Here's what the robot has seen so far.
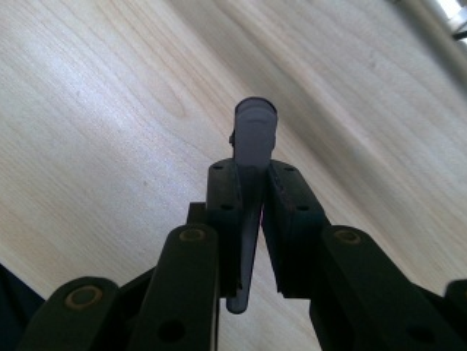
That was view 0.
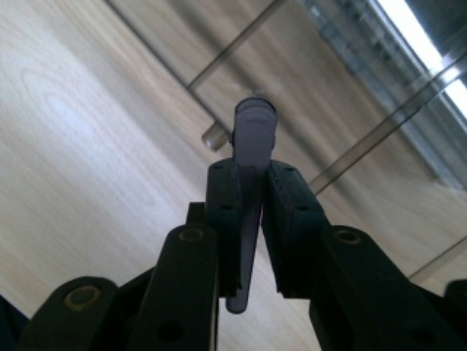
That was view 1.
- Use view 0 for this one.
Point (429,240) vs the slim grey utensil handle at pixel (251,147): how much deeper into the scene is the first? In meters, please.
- Looks like 0.080 metres.
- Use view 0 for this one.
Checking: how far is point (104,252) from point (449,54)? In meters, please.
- They're about 0.199 metres apart.
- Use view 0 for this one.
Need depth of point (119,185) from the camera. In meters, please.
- That's 0.164 metres.
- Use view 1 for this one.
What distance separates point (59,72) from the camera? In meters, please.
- I'd say 0.208 metres.
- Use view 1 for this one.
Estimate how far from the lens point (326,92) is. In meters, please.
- 0.215 metres.
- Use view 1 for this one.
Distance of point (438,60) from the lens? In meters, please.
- Around 0.213 metres.
